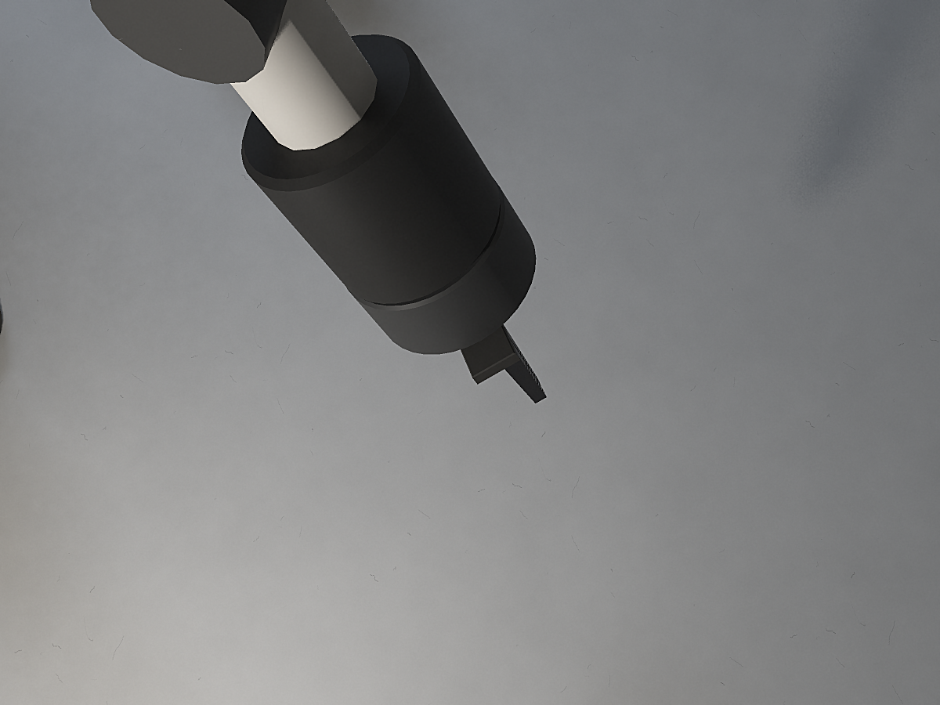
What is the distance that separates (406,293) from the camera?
0.43 m

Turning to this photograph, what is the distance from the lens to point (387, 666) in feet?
2.24

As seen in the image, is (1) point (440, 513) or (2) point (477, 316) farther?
(1) point (440, 513)

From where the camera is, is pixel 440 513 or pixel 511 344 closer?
pixel 511 344

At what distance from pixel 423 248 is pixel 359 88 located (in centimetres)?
6.4

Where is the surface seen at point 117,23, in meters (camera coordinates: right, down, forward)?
(-0.109, -0.102, 0.350)

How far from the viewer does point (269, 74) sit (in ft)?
1.21

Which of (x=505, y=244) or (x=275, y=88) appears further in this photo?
(x=505, y=244)

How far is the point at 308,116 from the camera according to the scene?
38.3 centimetres

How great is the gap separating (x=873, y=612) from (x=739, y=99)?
37.0 centimetres

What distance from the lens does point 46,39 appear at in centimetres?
83.7

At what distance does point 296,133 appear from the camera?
0.39 meters

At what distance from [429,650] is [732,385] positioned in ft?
0.85

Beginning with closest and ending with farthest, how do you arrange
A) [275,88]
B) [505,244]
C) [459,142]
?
[275,88]
[459,142]
[505,244]

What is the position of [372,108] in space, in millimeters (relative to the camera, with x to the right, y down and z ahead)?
(-34, -85, 393)

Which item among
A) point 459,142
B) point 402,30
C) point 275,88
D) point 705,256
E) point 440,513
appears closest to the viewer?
point 275,88

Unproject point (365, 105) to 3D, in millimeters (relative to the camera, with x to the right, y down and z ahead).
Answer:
(-36, -86, 393)

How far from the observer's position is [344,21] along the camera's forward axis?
844 millimetres

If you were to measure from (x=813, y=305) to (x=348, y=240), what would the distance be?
0.45m

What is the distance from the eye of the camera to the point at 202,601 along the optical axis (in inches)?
27.38

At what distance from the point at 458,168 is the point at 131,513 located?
40.2 centimetres

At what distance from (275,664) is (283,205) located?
1.216ft

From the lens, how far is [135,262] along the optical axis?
30.50 inches
